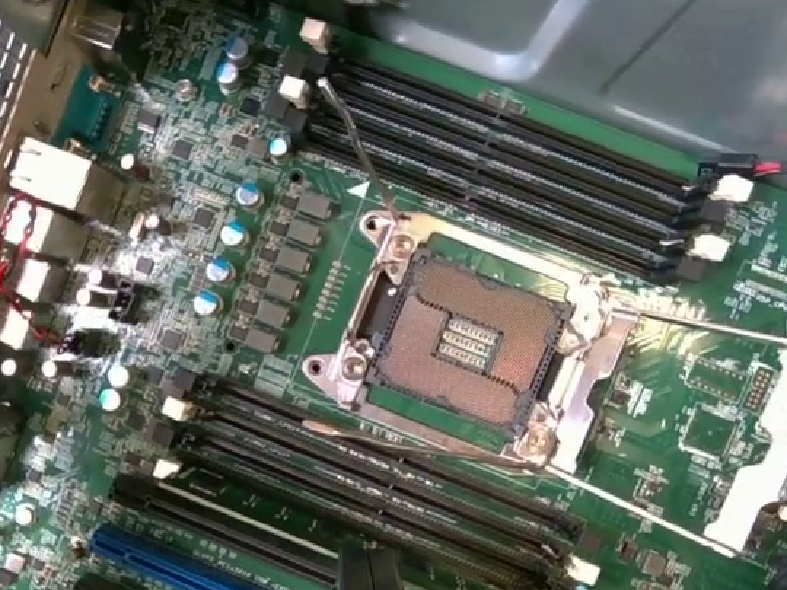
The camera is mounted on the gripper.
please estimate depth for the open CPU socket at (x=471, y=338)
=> 0.207 metres
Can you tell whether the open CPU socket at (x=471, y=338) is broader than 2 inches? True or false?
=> true
